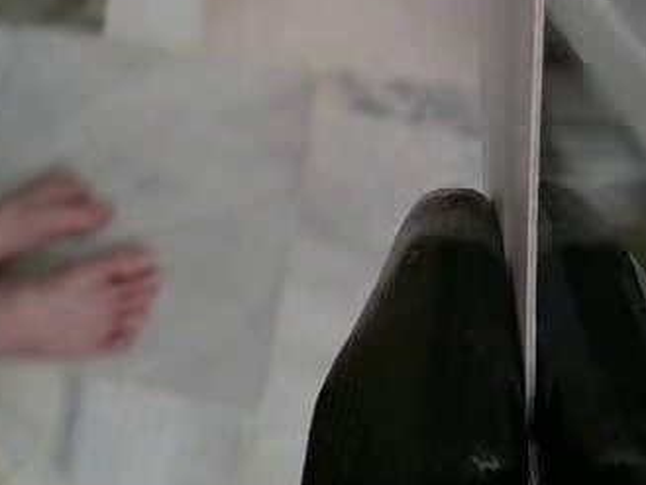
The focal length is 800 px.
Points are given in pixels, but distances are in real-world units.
Tell me the distance between point (258,6) and point (30,0). Tell me briefly. Answer: Around 260 millimeters.
Is distance camera to point (391,161) smaller than 300 millimeters? Return a boolean. Answer: False
Can you tell how far point (268,205) is from the camera? Tell me briefly. Answer: Somewhere near 732 millimeters.
Say the depth of point (152,22). Tell me briefly. Answer: Roughly 781 millimeters from the viewpoint.
Depth check: which is nearer the camera, point (289,112) or point (30,0)? Tell me briefly. Answer: The closer one is point (289,112).
Quick one: depth of point (258,6)? Tell me briefly. Answer: I'd estimate 737 millimeters.
how far between point (268,205) and point (152,22)
Tell me briefly. Answer: Close to 219 millimeters.
